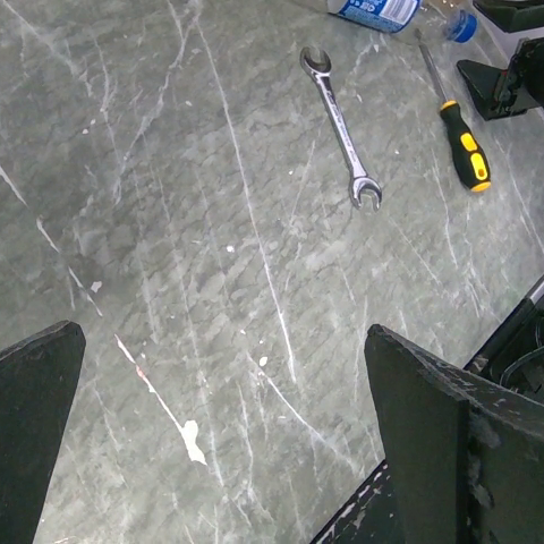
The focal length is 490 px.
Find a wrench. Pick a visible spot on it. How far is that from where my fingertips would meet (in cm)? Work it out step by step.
Where the fingertips would meet: pixel (222, 332), depth ≈ 14.9 cm
Wrench: pixel (315, 67), depth ≈ 48.2 cm
Forward = object depth − fingertip depth = 48.2 − 14.9 = 33.3 cm
Right of the fingertips ≈ 7.8 cm
Down from the fingertips ≈ -22.3 cm
Straight-line distance = √(forward² + right² + down²) = √(33.3² + 7.8² + (-22.3)²) = 40.8 cm
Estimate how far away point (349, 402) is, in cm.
41.7
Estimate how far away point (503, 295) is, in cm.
52.4
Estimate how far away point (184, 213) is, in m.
0.394
